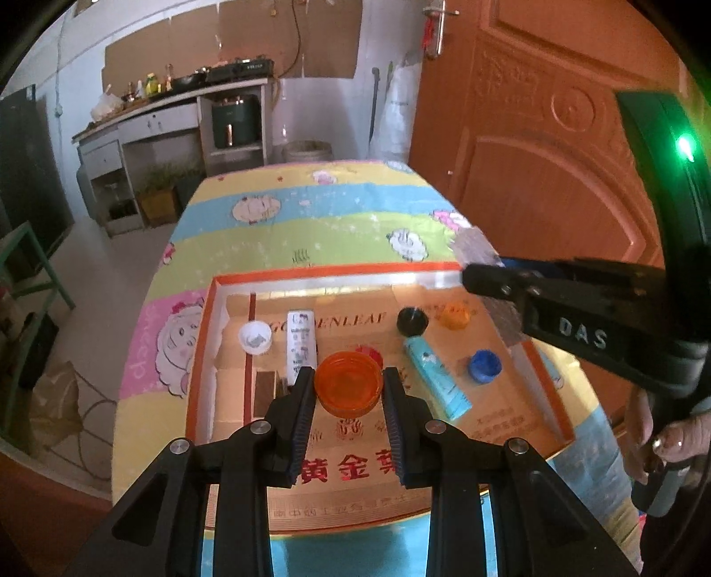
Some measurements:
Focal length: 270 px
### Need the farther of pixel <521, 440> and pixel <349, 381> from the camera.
pixel <349, 381>

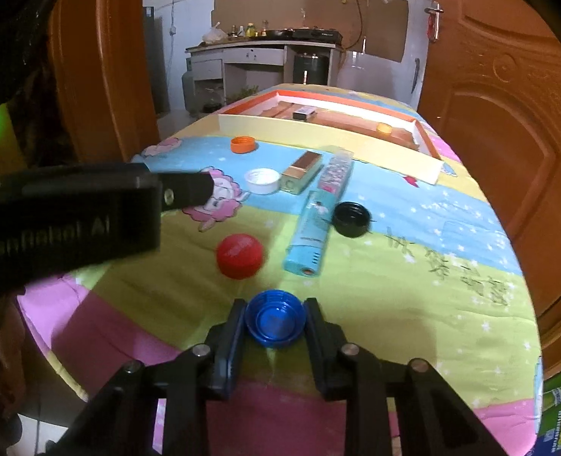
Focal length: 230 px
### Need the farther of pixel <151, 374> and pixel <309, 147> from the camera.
pixel <309, 147>

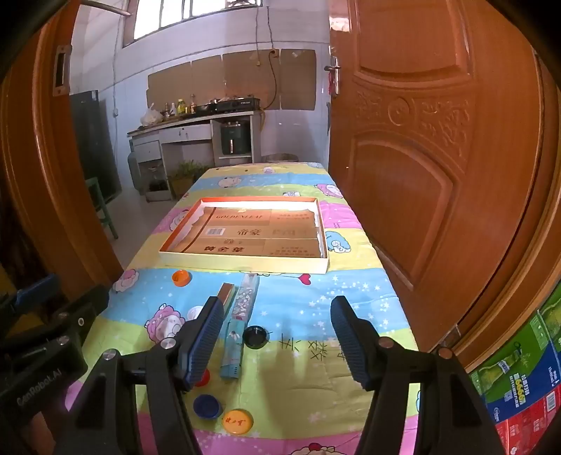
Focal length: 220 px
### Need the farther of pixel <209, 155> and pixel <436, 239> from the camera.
pixel <209, 155>

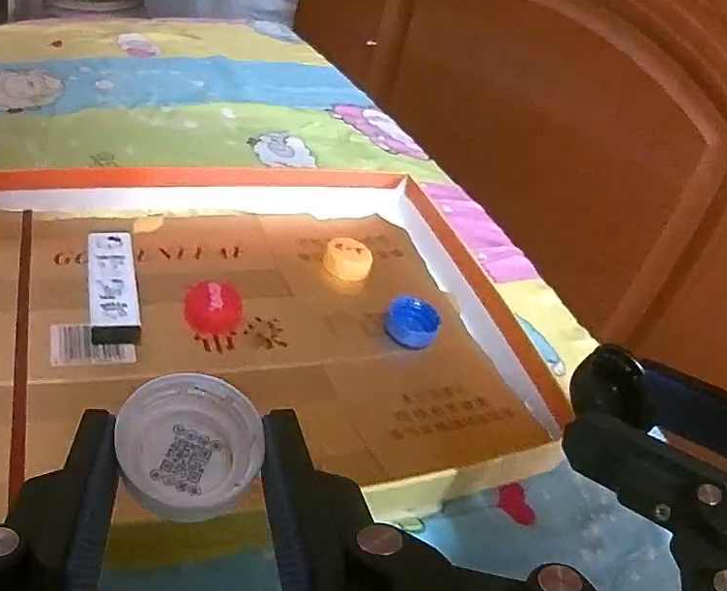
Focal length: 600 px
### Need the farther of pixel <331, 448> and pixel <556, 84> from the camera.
pixel <556, 84>

